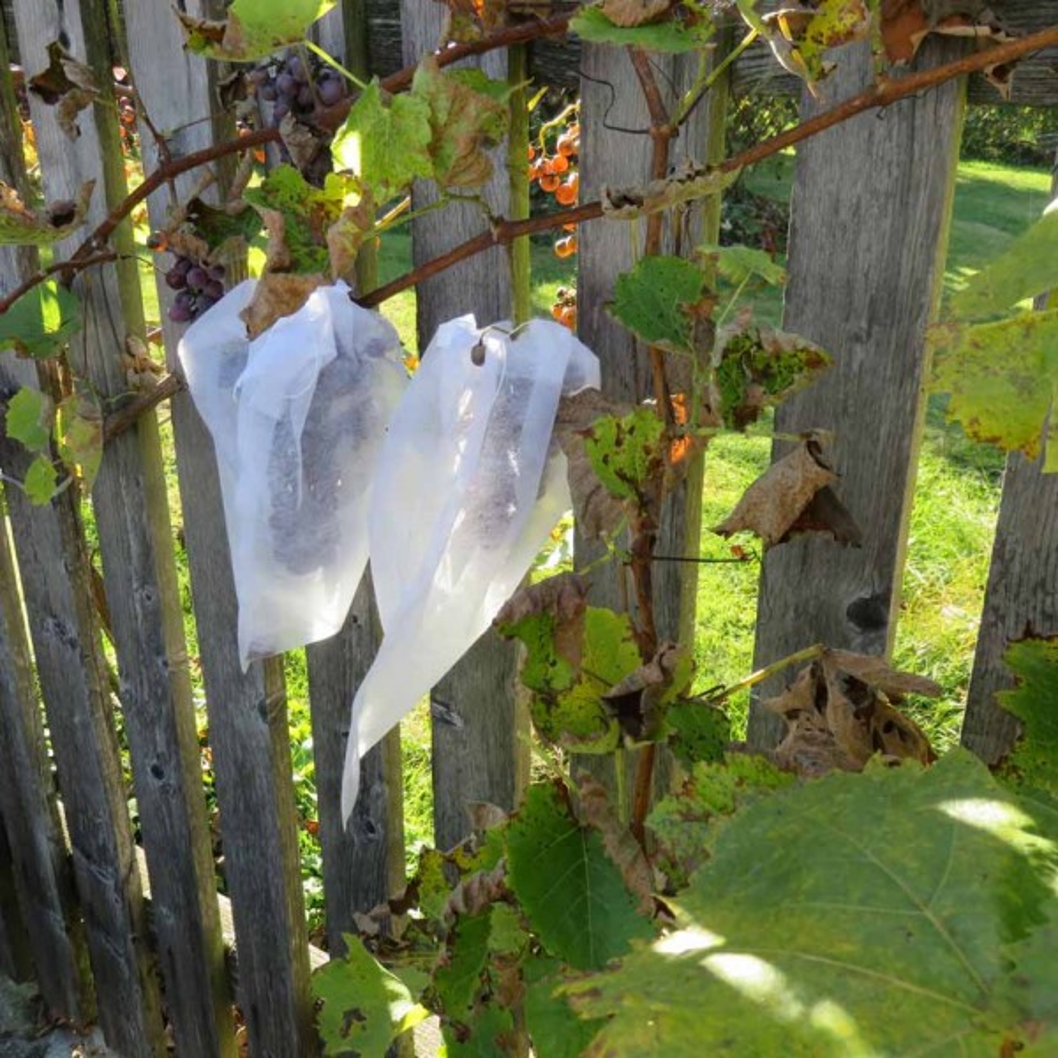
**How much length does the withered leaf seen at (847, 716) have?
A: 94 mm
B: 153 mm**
A: 94 mm

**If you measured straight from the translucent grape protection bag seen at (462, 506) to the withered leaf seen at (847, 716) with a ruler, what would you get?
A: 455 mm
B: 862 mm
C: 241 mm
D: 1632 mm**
C: 241 mm

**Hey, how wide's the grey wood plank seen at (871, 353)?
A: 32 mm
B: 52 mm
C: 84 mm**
C: 84 mm

